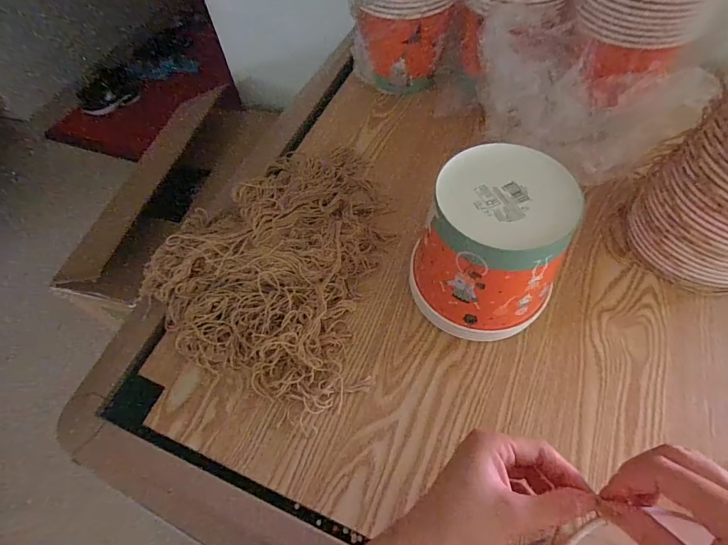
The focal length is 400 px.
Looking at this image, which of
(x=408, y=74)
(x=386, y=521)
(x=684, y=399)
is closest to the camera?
(x=386, y=521)

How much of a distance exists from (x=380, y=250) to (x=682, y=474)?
0.36 metres

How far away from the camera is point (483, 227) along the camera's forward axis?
348 mm

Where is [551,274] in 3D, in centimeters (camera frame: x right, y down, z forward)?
(19.0, 0.2, 40.3)

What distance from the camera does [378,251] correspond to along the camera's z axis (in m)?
0.51

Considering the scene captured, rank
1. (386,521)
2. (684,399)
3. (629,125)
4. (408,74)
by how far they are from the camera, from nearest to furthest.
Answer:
(386,521) → (684,399) → (629,125) → (408,74)

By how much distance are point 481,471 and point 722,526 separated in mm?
119

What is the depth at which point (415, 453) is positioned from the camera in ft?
1.29

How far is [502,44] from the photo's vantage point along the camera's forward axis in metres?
0.54

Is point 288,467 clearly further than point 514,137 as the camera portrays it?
No

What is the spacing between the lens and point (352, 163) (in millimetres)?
595

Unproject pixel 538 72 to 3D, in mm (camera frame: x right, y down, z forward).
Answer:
(238, -272, 542)

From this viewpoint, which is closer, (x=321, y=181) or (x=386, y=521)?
(x=386, y=521)

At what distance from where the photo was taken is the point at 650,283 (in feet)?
1.56

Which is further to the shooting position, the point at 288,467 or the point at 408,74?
the point at 408,74

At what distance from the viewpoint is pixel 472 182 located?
37.7 centimetres

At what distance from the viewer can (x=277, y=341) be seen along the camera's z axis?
1.381 ft

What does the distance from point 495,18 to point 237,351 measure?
0.54m

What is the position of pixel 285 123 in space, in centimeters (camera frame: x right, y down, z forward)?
(-14.3, -27.3, 72.7)

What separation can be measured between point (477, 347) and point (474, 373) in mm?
30

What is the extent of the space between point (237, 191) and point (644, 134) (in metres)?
0.53

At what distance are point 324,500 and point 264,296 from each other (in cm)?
21.7

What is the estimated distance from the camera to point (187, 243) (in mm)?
470
